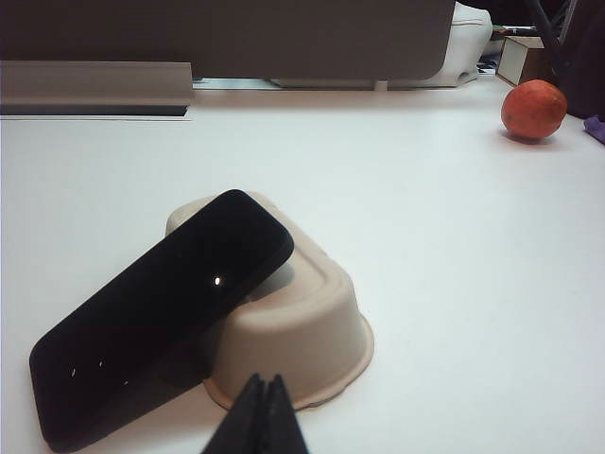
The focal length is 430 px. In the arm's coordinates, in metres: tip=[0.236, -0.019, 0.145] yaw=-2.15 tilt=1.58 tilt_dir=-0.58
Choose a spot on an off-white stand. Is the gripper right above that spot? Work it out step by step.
Off-white stand: pixel (303, 331)
Spot straight below the gripper: below the image
Error right in the image ≈ 0.008 m
Error up in the image ≈ 0.113 m
Image right, in the arm's axes = (cos(yaw), sin(yaw)) = (cos(-2.15), sin(-2.15)) = (-0.547, -0.837)
Image up, in the arm's axes = (-sin(yaw), cos(yaw)) = (0.837, -0.547)
Move = error right * image right + error up * image up = 0.008 * (-0.547, -0.837) + 0.113 * (0.837, -0.547) = (0.090, -0.069) m
Goal = tip + move = (0.236, -0.019) + (0.090, -0.069) = (0.326, -0.088) m
Length of the move = sqrt(0.090^2 + (-0.069)^2) = 0.113 m
Lined up (within 0.02 m)? 0.113 >= 0.02, so no
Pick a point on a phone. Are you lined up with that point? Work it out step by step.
Phone: pixel (160, 311)
Spot straight below the gripper: below the image
Error right in the image ≈ -0.074 m
Error up in the image ≈ 0.119 m
Image right, in the arm's axes = (cos(yaw), sin(yaw)) = (cos(-2.15), sin(-2.15)) = (-0.547, -0.837)
Image up, in the arm's axes = (-sin(yaw), cos(yaw)) = (0.837, -0.547)
Move = error right * image right + error up * image up = -0.074 * (-0.547, -0.837) + 0.119 * (0.837, -0.547) = (0.140, -0.003) m
Goal = tip + move = (0.236, -0.019) + (0.140, -0.003) = (0.376, -0.022) m
Length of the move = sqrt(0.140^2 + (-0.003)^2) = 0.140 m
Lined up (within 0.02 m)? 0.140 >= 0.02, so no
